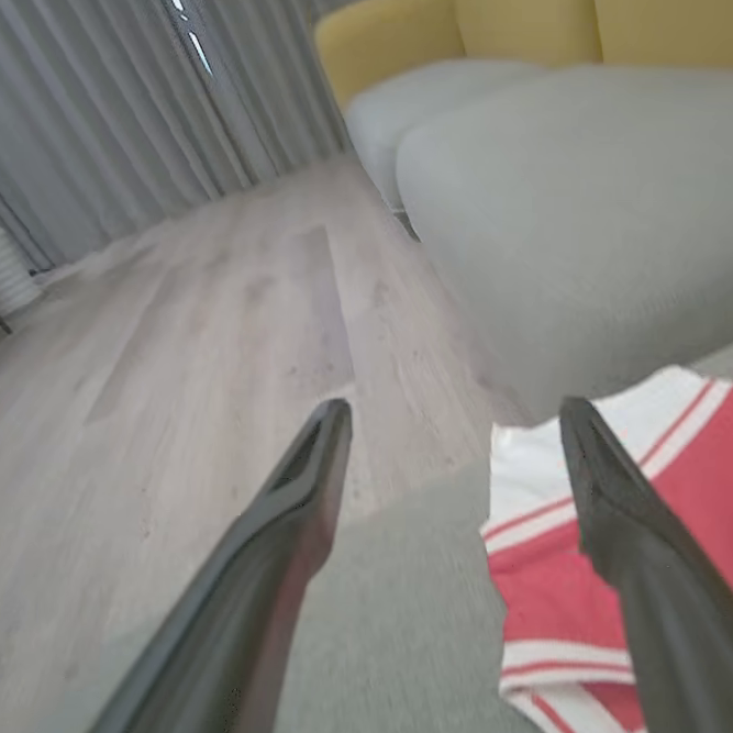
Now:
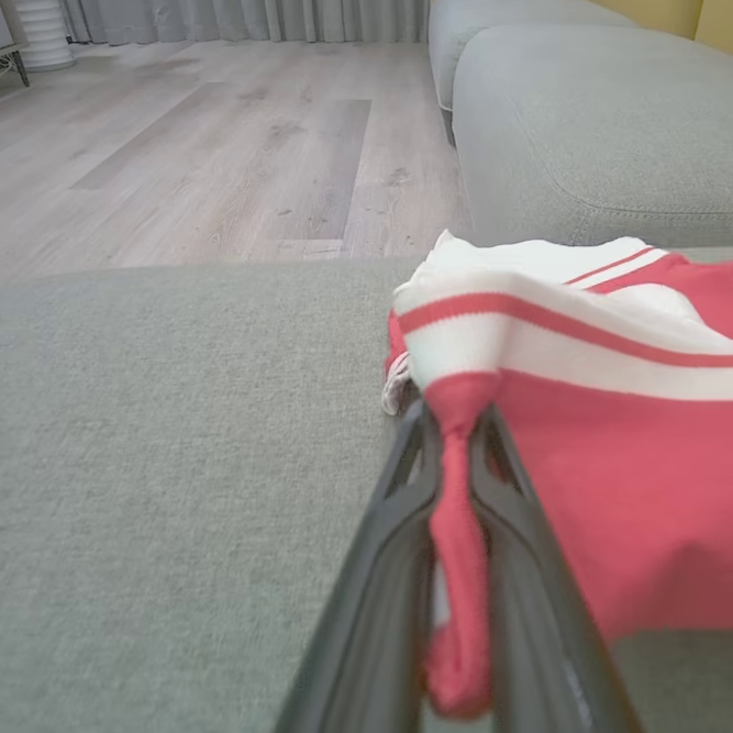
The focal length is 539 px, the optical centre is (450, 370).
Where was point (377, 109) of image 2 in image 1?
[333, 231]
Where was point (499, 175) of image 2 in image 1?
[493, 286]
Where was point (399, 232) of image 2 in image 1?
[405, 351]
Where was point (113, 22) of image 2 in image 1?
[66, 242]
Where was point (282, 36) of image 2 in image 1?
[221, 193]
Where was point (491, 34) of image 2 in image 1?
[418, 135]
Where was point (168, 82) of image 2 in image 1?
[135, 279]
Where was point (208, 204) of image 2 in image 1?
[216, 393]
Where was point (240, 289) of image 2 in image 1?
[329, 621]
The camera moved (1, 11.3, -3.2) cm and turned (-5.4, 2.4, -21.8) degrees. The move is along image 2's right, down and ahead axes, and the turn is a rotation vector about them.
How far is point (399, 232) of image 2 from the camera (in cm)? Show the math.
In image 1: (405, 351)
Lens distortion: small
With the camera's turn undone = (405, 351) rotated by (5.4, -2.4, 21.8) degrees = (402, 281)
Shift in y = 281 - 232 = 49 px
Pixels from centre = 281 - 370 = -89 px
Depth = (focal length * move down - pixels from centre * move ahead) / shift = (539 * 11.3 - (-89) * (-3.2)) / 49 = (6090.7 - 284.8) / 49 = 5805.9 / 49 = 118.5 cm
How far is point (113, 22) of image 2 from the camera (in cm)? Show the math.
In image 1: (66, 242)
Lens distortion: too large to triangulate
Depth by eye ~ 291.4 cm
